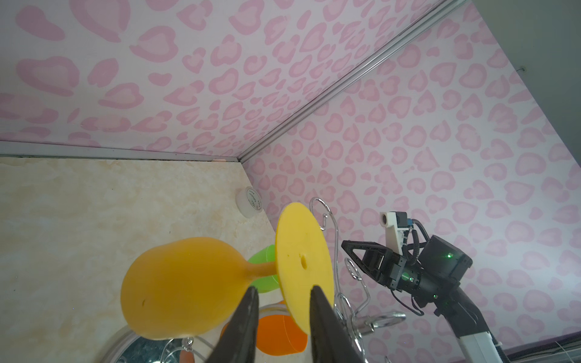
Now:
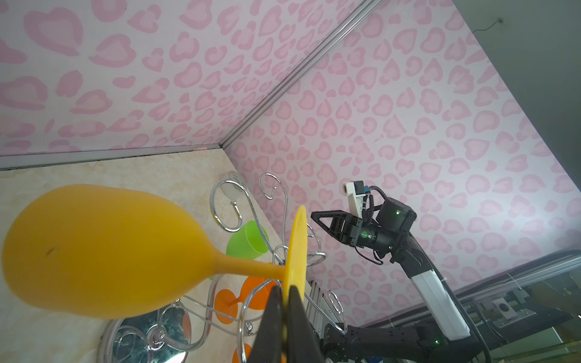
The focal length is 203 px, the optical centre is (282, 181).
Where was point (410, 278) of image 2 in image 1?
[459, 337]
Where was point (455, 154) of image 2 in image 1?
[494, 196]
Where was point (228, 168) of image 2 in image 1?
[245, 183]
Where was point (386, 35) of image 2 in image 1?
[423, 66]
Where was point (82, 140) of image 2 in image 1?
[104, 135]
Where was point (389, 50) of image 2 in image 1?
[426, 81]
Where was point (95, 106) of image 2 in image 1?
[125, 100]
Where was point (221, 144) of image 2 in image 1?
[239, 158]
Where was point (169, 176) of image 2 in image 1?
[187, 185]
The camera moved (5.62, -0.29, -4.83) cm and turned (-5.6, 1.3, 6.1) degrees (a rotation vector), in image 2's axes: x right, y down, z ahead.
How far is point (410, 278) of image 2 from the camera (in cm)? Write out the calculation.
In image 1: (459, 337)
Lens distortion: small, but non-square pixels can throw off triangulation
Depth ≈ 48.0 cm
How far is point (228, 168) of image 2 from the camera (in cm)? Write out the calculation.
In image 1: (245, 183)
Lens distortion: small
Corrected for the turn = (245, 183) rotated by (5.6, -1.3, -6.1) degrees = (239, 167)
Disparity in x = 239 - 228 = 11 px
Pixels from centre = 239 - 282 = -43 px
Depth = (focal length * move right - pixels from centre * move ahead) / disparity = (203 * 5.62 - (-43) * (-4.83)) / 11 = (1140.86 - 207.69) / 11 = 933.17 / 11 = 84.8 cm
